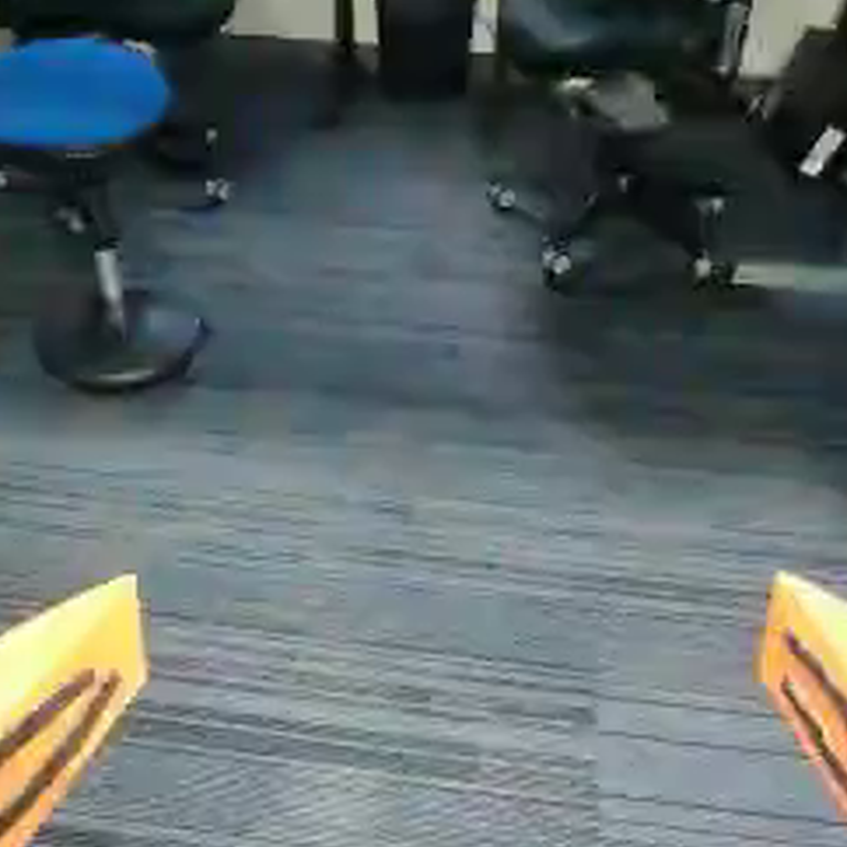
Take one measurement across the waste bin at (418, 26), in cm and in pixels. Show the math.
Real size ≈ 30.9 cm
Endpoints: (379, 26), (470, 26)
Size in the image = 470 − 379 = 91 px
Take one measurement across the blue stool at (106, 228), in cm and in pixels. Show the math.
Real size ≈ 62.2 cm
Endpoints: (43, 39), (158, 384)
Size in the image = √((158 − 43)² + (384 − 39)²) = 364 px
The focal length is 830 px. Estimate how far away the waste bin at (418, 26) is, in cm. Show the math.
Depth = focal length × real size / size in the image = 830 × 30.9 / 91 = 281.8 cm
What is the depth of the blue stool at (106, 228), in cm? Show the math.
Depth = focal length × real size / size in the image = 830 × 62.2 / 364 = 141.8 cm
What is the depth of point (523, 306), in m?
1.926
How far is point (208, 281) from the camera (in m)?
1.948
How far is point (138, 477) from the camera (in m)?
1.455
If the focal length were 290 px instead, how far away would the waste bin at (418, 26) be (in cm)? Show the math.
Depth = focal length × real size / size in the image = 290 × 30.9 / 91 = 98.5 cm
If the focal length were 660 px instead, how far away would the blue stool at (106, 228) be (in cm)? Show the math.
Depth = focal length × real size / size in the image = 660 × 62.2 / 364 = 112.8 cm
